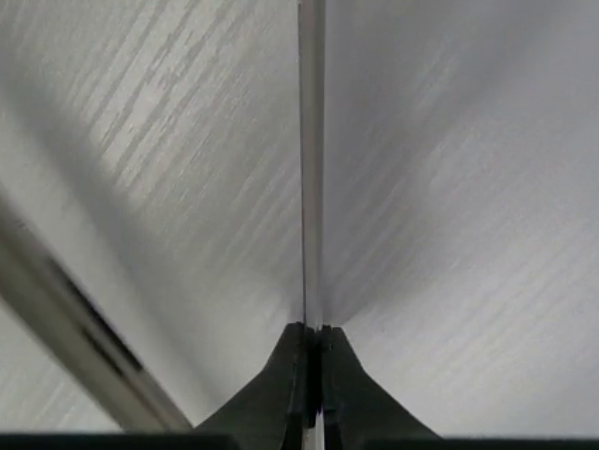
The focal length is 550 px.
The spot at pixel (543, 323) appears at a camera distance of 15.0 cm.
From where the picture was taken, the spot at pixel (134, 105) is about 13.1 cm away.
Measured from the camera, the spot at pixel (258, 136) is 13.2 cm away.
The depth at the spot at pixel (530, 167) is 13.1 cm.
The depth of the spot at pixel (369, 131) is 13.0 cm.
From the viewpoint of this photo, the spot at pixel (437, 147) is 13.1 cm away.
The actual distance between the spot at pixel (437, 147) and the spot at pixel (517, 271) is close to 4.2 cm.
